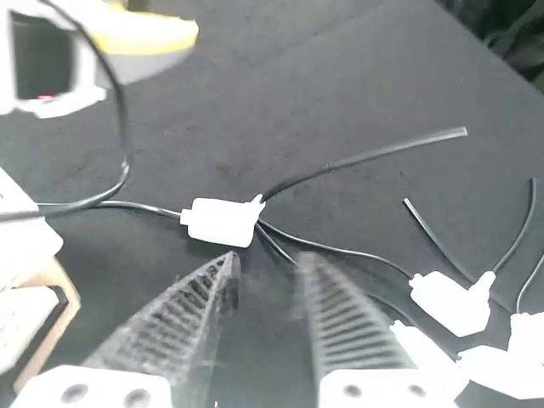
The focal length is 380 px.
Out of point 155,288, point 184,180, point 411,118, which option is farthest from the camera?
point 411,118

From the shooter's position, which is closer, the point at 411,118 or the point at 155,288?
the point at 155,288

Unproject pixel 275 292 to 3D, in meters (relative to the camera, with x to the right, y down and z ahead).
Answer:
(0.007, 0.075, 0.309)

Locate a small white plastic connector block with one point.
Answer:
(221, 223)

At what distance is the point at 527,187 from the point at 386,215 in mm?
154

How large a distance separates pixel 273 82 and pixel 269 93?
1.4 centimetres

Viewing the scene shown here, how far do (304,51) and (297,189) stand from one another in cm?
16.1

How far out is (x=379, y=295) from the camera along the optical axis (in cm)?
31.7

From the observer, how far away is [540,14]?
2.186ft

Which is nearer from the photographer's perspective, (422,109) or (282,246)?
(282,246)

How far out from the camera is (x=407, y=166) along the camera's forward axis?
1.212 ft

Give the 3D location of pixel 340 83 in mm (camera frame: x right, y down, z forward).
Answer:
(75, -119, 398)

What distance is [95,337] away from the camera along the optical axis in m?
0.28

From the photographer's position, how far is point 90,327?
28.1 centimetres

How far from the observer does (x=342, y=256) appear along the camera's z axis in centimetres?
32.6

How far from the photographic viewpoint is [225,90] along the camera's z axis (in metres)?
0.38

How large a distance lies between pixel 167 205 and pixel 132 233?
0.118 ft

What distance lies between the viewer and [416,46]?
433mm
